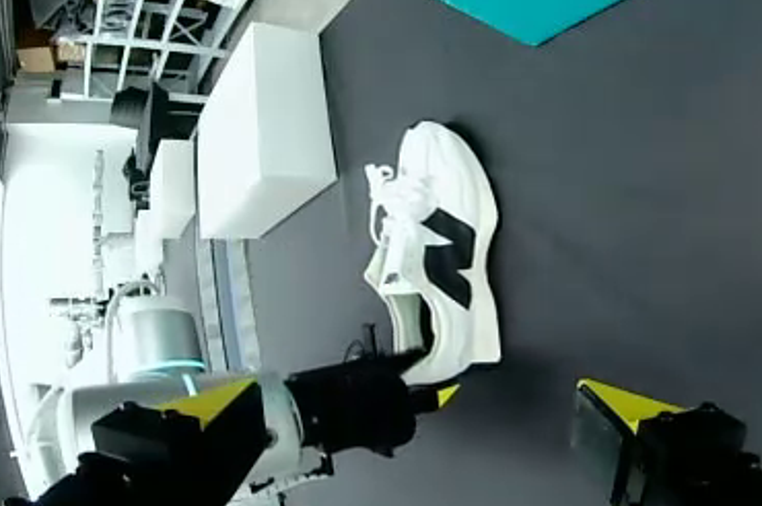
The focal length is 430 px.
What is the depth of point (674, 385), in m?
0.316
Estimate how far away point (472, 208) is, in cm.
45.0
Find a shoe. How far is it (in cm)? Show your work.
Location: (437, 208)
Edge pixels: (429, 122), (433, 381)
Size in the image = sqrt((433 - 429)^2 + (381 - 122)^2) = 259 px
Actual size: about 28.1 cm
Distance = focal length * actual size / size in the image = 430 * 28.1 / 259 = 46.7 cm
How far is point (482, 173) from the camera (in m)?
0.462
